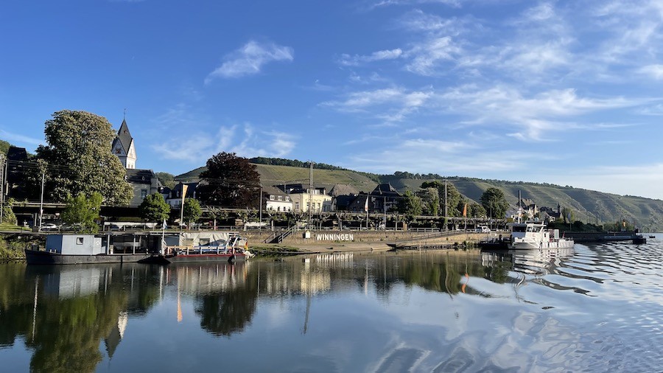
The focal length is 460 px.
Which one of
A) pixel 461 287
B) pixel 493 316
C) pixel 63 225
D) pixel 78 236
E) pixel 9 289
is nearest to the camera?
pixel 493 316

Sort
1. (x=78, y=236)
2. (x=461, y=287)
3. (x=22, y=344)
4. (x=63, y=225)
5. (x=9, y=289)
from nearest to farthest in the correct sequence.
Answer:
1. (x=22, y=344)
2. (x=9, y=289)
3. (x=461, y=287)
4. (x=78, y=236)
5. (x=63, y=225)

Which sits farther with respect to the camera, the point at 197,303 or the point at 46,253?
the point at 46,253

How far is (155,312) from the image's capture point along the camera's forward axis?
27.6m

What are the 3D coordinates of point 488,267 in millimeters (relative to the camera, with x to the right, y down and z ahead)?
(19140, 9816, 55906)

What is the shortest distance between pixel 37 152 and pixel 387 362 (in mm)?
68339

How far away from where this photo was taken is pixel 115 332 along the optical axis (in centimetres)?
2314

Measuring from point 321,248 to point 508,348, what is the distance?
51458 mm

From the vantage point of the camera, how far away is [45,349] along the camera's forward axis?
2023cm

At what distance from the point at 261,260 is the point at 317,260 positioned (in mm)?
7065

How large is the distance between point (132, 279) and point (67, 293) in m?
6.65

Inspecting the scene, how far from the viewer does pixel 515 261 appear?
65125 millimetres

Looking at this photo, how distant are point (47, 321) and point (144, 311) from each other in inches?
195

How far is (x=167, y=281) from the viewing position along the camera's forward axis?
38.9 m

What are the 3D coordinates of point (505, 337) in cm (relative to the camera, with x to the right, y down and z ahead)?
(872, 754, 2300)

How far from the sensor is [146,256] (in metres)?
50.4

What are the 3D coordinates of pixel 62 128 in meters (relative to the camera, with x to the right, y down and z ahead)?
(-39.23, -8.45, 67.12)

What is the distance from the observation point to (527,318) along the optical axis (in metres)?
27.0

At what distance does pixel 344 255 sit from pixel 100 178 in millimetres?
37511

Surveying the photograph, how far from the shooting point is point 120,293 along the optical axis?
33.0m

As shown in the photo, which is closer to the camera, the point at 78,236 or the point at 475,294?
the point at 475,294

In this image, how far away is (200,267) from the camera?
4859 centimetres
